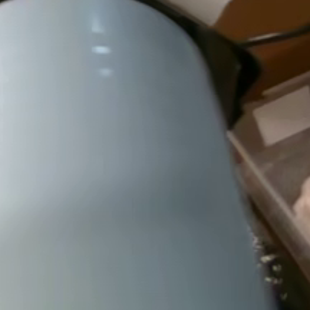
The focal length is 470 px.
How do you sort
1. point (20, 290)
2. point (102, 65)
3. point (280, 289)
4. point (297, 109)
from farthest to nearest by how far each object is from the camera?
point (297, 109) → point (280, 289) → point (102, 65) → point (20, 290)

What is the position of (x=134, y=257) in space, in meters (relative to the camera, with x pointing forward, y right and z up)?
(0.071, -0.003, -0.016)

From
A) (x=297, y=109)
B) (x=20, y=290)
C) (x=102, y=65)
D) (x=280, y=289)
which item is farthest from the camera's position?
(x=297, y=109)

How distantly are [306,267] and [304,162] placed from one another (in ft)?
0.66

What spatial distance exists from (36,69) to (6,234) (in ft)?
0.11

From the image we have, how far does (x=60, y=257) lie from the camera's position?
0.07 meters

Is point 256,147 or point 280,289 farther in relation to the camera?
point 256,147

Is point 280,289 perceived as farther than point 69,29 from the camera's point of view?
Yes

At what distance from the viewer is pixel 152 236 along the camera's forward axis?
74mm

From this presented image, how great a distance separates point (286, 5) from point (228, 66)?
85.9 centimetres

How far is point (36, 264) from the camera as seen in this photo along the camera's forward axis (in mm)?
70

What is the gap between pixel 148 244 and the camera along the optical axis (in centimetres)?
7.3

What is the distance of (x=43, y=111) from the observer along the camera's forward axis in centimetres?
8.4

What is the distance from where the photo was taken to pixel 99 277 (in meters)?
0.07

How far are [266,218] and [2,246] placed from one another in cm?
56.0

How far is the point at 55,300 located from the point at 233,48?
154 mm

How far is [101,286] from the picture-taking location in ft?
0.23

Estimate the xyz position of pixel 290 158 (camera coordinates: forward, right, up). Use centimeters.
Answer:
(69.9, 19.0, -0.5)

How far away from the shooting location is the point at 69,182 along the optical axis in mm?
76

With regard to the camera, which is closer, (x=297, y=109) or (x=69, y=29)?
(x=69, y=29)

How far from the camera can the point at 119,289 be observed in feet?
0.23

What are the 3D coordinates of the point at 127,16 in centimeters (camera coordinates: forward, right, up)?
(10.4, -0.6, 3.1)
